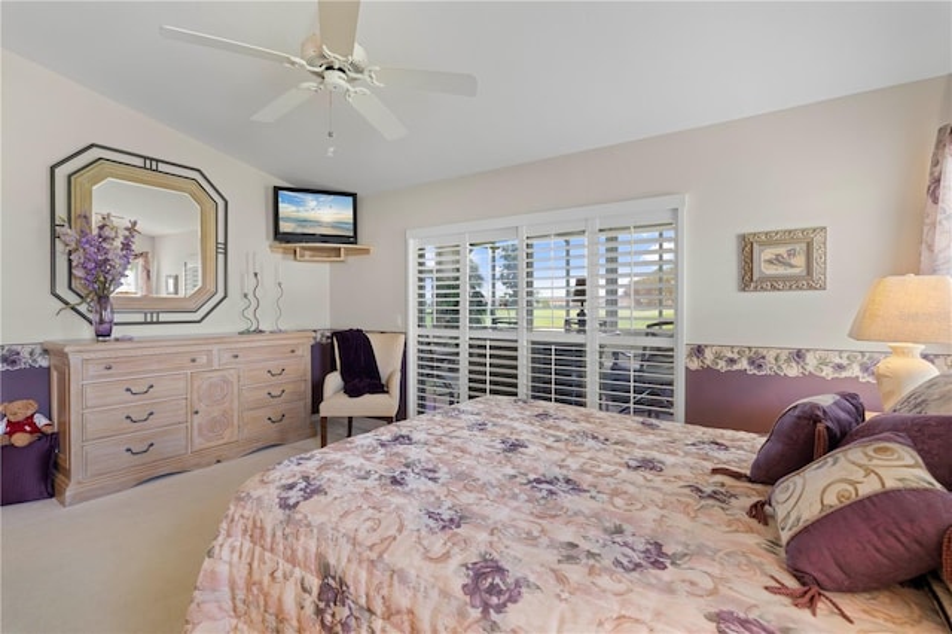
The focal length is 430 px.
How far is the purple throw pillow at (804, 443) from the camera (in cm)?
135.6
